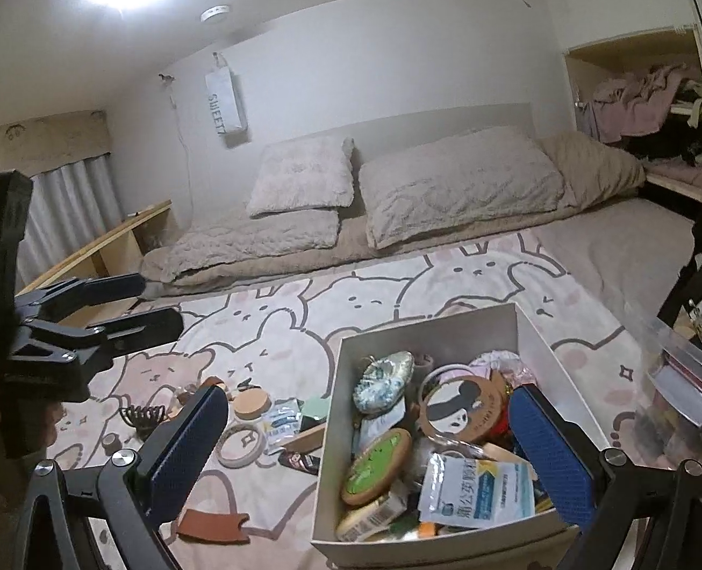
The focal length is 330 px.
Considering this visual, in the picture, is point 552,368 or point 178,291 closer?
point 552,368

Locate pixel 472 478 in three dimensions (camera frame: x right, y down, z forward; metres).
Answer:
(0.100, 0.163, 0.231)

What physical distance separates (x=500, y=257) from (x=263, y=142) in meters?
1.055

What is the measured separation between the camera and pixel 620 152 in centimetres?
82.2

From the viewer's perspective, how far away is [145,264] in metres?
1.131

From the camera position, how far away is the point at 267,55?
3.633 ft

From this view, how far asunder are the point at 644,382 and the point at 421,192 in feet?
2.740

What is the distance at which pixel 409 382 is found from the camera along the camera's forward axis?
375mm

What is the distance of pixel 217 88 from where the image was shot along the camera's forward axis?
1.089 m

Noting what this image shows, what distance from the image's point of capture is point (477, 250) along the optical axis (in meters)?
0.849

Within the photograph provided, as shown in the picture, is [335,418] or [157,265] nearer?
[335,418]

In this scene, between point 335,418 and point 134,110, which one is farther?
point 134,110

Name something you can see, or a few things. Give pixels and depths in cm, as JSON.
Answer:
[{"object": "printed sachet", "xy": [480, 491], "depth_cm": 22.0}, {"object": "green round coaster", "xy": [375, 467], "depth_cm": 28.7}, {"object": "white box", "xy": [529, 351], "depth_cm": 39.6}, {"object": "bed", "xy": [421, 297], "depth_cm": 72.1}]

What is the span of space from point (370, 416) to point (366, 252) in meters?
0.658

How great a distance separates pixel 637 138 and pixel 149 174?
2.133 metres

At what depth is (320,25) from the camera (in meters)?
1.040

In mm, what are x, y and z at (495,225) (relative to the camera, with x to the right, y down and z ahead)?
(428, -179, 910)

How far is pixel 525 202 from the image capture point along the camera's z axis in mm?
891
